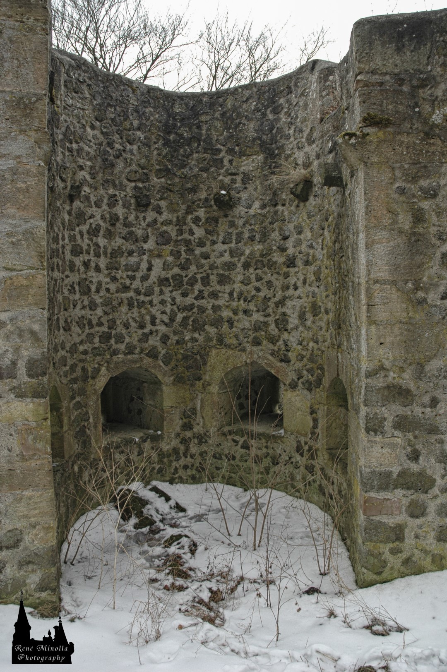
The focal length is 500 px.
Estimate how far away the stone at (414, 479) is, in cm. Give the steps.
Edges: (393, 478), (434, 485)
Actual size ≈ 28.5 cm
Size in pixels = √((434 − 393)² + (485 − 478)²) = 42 px
Depth = focal length × actual size ÷ size in pixels = 500 × 28.5 ÷ 42 = 339.3 cm
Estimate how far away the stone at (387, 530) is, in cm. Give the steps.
Edges: (363, 530), (404, 534)
Actual size ≈ 28.7 cm
Size in pixels = √((404 − 363)² + (534 − 530)²) = 41 px
Depth = focal length × actual size ÷ size in pixels = 500 × 28.7 ÷ 41 = 350.0 cm
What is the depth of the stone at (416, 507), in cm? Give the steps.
Edges: (406, 507), (426, 507)
Actual size ≈ 14.2 cm
Size in pixels = 426 − 406 = 20 px
Depth = focal length × actual size ÷ size in pixels = 500 × 14.2 ÷ 20 = 355.0 cm
